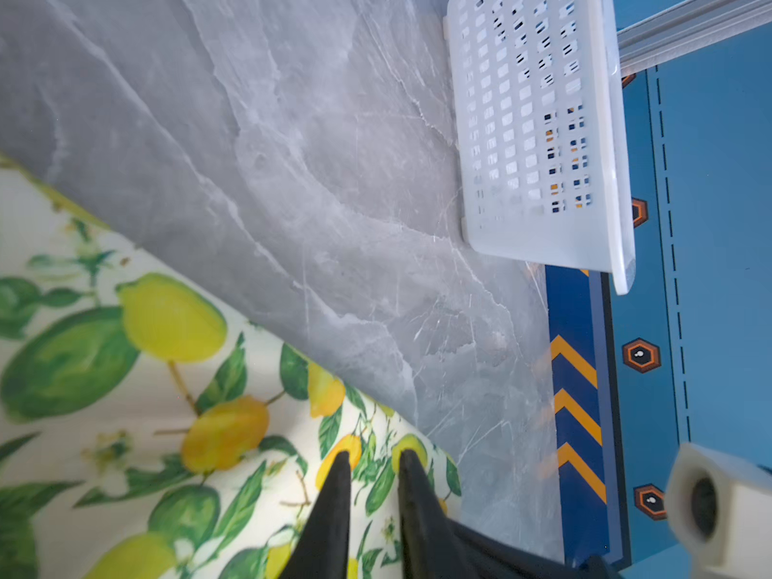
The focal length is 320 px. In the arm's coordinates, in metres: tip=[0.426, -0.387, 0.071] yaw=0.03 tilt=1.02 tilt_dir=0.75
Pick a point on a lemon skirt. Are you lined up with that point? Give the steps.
Lemon skirt: pixel (136, 435)
Spot straight below the gripper: (308, 449)
Offset right in the image ≈ -0.052 m
Offset up in the image ≈ 0.016 m
Image right, in the arm's axes = (cos(yaw), sin(yaw)) = (cos(0.03), sin(0.03)) = (1.000, 0.030)
Image up, in the arm's axes = (-sin(yaw), cos(yaw)) = (-0.030, 1.000)
Move = offset right × image right + offset up × image up = -0.052 × (1.000, 0.030) + 0.016 × (-0.030, 1.000) = (-0.052, 0.014) m
Goal = tip + move = (0.426, -0.387) + (-0.052, 0.014) = (0.374, -0.373) m
Distance to move = √((-0.052)² + 0.014²) = 0.054 m
Lined up (within 0.02 m)? 0.054 ≥ 0.02, so no
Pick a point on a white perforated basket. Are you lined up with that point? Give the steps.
White perforated basket: pixel (535, 63)
Spot straight below the gripper: (308, 449)
Offset right in the image ≈ 0.131 m
Offset up in the image ≈ 0.194 m
Image right, in the arm's axes = (cos(yaw), sin(yaw)) = (cos(0.03), sin(0.03)) = (1.000, 0.030)
Image up, in the arm's axes = (-sin(yaw), cos(yaw)) = (-0.030, 1.000)
Move = offset right × image right + offset up × image up = 0.131 × (1.000, 0.030) + 0.194 × (-0.030, 1.000) = (0.125, 0.198) m
Goal = tip + move = (0.426, -0.387) + (0.125, 0.198) = (0.551, -0.189) m
Distance to move = √(0.125² + 0.198²) = 0.234 m
Lined up (within 0.02 m)? 0.234 ≥ 0.02, so no
